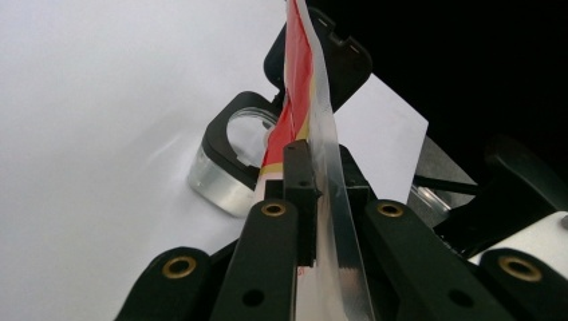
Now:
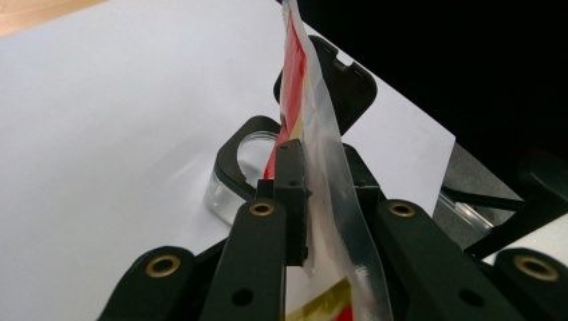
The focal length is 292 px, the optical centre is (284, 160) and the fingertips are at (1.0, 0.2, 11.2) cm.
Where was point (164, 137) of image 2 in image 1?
[141, 112]
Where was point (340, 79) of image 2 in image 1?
[336, 54]
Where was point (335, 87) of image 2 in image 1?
[330, 63]
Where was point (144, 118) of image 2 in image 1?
[118, 91]
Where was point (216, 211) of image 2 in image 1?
[200, 191]
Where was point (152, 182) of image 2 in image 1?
[130, 161]
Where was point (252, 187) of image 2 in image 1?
[243, 165]
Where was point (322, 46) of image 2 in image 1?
[318, 17]
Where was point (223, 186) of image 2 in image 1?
[210, 164]
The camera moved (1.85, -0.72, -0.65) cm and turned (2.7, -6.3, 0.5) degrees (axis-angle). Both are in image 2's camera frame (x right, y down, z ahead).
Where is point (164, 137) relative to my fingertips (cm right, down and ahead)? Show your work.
Match in image 1: (141, 112)
Lens distortion: small
Corrected for the turn = (141, 112) rotated by (-2.7, 6.3, -0.5) degrees = (179, 129)
Disparity in x = 179 − 164 = 15 px
Pixels from centre = 179 − 284 = -105 px
Depth = (focal length × move right − pixels from centre × move ahead) ÷ disparity = (292 × 1.85 − (-105) × (-0.65)) ÷ 15 = (540.2 − 68.25) ÷ 15 = 471.95 ÷ 15 = 31.5 cm
Right of the camera = (x − centre x) × depth ÷ focal length = (164 − 284) × 31.5 ÷ 292 = -12.9 cm
Down from the camera = (y − centre y) × depth ÷ focal length = (137 − 160) × 31.5 ÷ 292 = -2.5 cm
Offset = (right, down, depth) − fingertips = (-12.9, -2.5, 31.5) − (1.0, 0.2, 11.2) = (-13.9, -2.7, 20.3) cm
Would the fingertips close on that exact spot? no
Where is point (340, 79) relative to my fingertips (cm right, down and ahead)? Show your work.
Match in image 1: (336, 54)
Lens distortion: small
Corrected for the turn = (336, 54) rotated by (-2.7, 6.3, -0.5) degrees = (368, 66)
Disparity in x = 368 − 340 = 28 px
Pixels from centre = 368 − 284 = 84 px
Depth = (focal length × move right − pixels from centre × move ahead) ÷ disparity = (292 × 1.85 − 84 × (-0.65)) ÷ 28 = (540.2 − (-54.6)) ÷ 28 = 594.8 ÷ 28 = 21.2 cm
Right of the camera = (x − centre x) × depth ÷ focal length = (340 − 284) × 21.2 ÷ 292 = 4.1 cm
Down from the camera = (y − centre y) × depth ÷ focal length = (79 − 160) × 21.2 ÷ 292 = -5.9 cm
Offset = (right, down, depth) − fingertips = (4.1, -5.9, 21.2) − (1.0, 0.2, 11.2) = (3.1, -6.1, 10.0) cm
Would the fingertips close on that exact spot? no
